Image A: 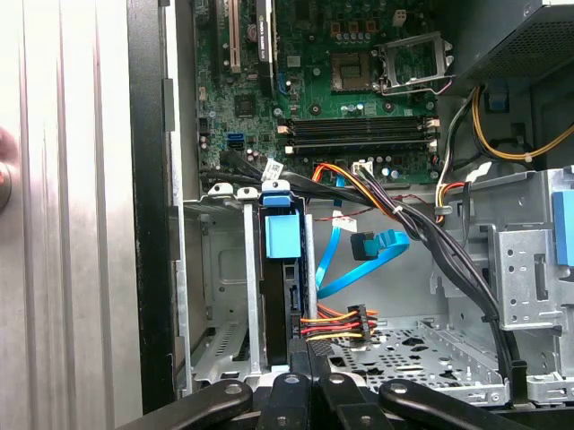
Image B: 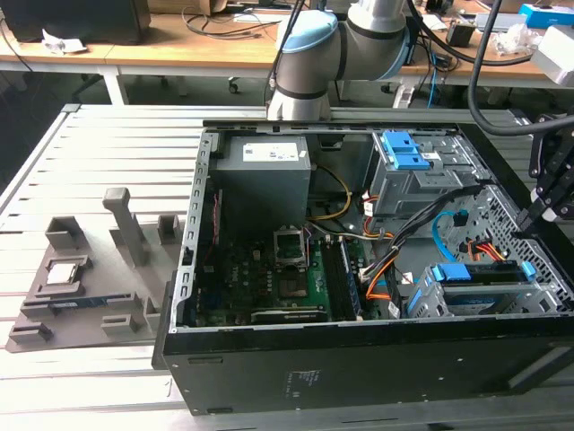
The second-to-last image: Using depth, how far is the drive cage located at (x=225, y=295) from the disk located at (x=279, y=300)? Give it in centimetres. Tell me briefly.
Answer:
Best guess: 16.3 centimetres.
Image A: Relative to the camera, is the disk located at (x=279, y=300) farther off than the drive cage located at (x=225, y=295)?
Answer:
No
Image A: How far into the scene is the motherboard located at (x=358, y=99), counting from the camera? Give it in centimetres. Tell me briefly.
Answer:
Approximately 36.4 centimetres.
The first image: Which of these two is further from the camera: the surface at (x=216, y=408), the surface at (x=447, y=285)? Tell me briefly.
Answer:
I'd go with the surface at (x=447, y=285).
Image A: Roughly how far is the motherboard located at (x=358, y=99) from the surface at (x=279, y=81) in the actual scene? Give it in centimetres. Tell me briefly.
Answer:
I get 8.3 centimetres.
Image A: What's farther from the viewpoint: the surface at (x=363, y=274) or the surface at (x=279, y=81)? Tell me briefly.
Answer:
Probably the surface at (x=279, y=81).
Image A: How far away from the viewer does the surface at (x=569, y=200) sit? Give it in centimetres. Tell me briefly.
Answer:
Roughly 20.9 centimetres.
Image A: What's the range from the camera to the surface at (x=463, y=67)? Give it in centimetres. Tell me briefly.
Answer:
Estimated at 32.1 centimetres.
